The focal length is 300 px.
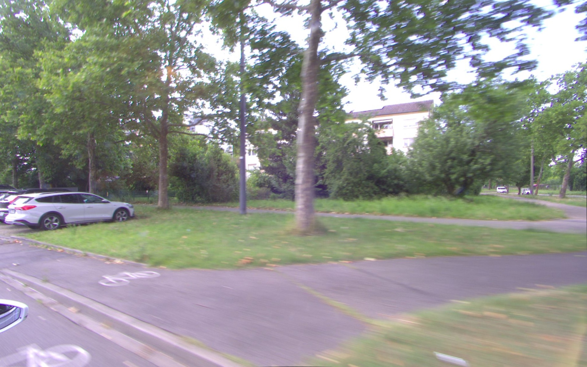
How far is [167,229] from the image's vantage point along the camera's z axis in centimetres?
946

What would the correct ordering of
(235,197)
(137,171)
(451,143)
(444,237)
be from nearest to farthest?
(444,237) → (451,143) → (235,197) → (137,171)

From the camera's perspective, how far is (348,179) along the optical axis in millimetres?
23493

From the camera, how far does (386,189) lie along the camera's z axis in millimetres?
24035

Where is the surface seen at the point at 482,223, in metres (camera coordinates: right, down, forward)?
(7.92, 1.40, 12.61)

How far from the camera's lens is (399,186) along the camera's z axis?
24267mm

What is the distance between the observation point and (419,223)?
39.9 ft

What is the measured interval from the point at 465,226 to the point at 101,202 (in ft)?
50.0

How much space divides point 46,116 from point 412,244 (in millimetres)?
14643

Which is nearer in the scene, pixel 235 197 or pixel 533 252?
pixel 533 252

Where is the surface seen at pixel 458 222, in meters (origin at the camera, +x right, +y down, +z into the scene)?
(6.28, 1.24, 11.47)

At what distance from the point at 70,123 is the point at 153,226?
9.23 m

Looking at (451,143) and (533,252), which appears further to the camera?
(451,143)

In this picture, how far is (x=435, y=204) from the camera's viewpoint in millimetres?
16681

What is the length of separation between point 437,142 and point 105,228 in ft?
67.7

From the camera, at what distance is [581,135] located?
31.1m

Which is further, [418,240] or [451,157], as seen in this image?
[451,157]

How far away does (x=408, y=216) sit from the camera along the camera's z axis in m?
15.2

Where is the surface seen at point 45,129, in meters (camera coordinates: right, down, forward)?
(-10.23, -2.36, 12.37)

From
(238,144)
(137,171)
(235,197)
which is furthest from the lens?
(137,171)

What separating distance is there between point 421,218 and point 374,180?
9.80 meters

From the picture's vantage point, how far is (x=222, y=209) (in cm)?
1907

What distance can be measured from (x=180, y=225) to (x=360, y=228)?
593 centimetres
